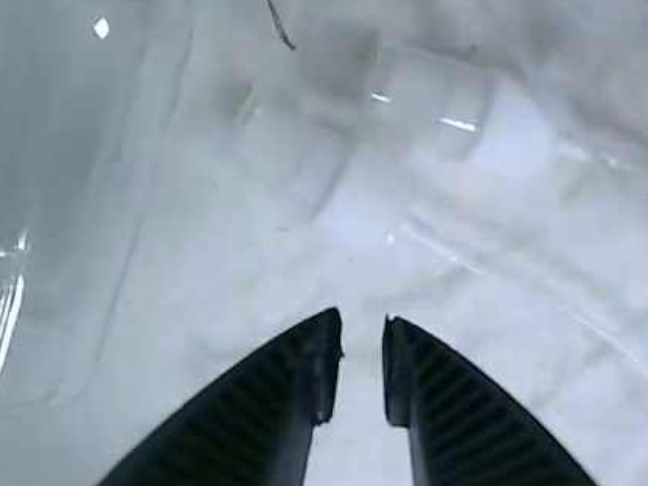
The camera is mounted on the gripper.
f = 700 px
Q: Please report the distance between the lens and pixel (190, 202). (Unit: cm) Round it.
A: around 17 cm
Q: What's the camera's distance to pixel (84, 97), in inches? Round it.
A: around 6 in
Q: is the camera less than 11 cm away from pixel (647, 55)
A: no
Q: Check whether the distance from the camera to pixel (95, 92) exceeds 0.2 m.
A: no
